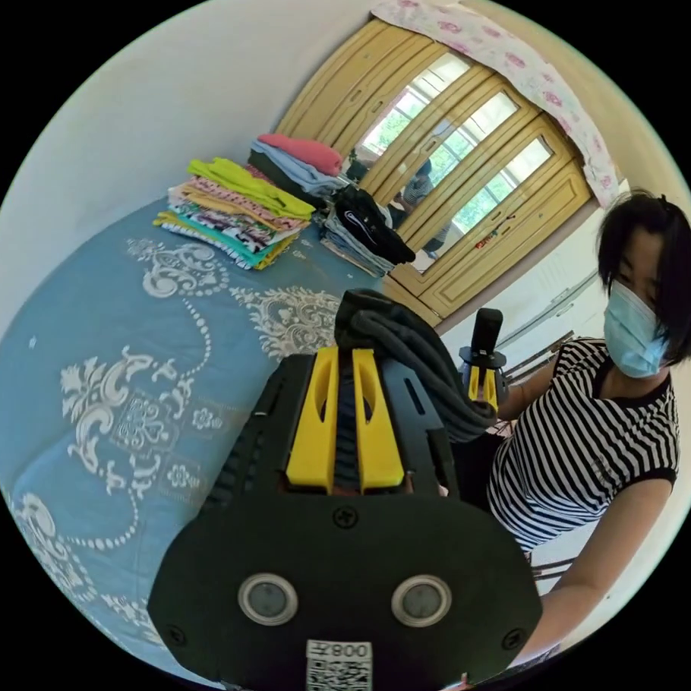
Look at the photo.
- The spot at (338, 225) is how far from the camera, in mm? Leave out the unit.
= 755
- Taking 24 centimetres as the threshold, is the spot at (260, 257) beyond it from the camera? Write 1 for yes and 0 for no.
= 1
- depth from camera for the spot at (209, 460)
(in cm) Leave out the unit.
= 25.2
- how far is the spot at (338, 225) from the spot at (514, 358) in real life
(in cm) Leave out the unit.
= 201.1
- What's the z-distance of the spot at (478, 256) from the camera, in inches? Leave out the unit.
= 46.4
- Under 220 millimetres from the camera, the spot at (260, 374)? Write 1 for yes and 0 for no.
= 0
